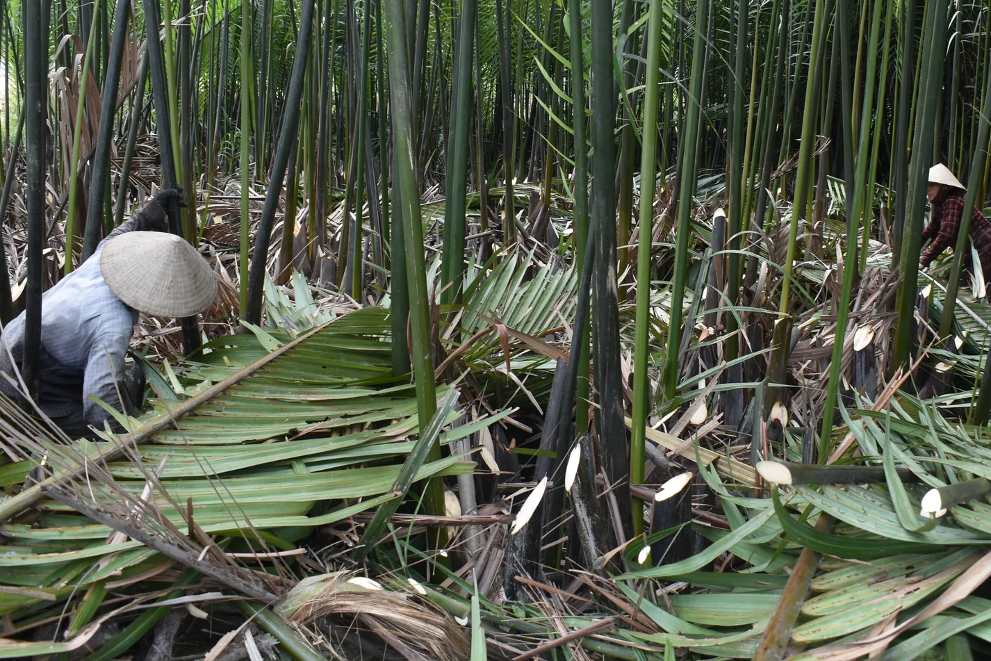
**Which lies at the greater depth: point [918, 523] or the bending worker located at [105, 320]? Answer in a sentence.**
I'd go with the bending worker located at [105, 320].

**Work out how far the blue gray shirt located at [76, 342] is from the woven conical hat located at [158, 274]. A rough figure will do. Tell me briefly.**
Straight line: 0.4 m.

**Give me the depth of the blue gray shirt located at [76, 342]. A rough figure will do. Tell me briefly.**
4.2 m or so.

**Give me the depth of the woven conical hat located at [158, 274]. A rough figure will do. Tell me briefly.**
Depth: 4.0 m.

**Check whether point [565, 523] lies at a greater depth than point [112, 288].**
No

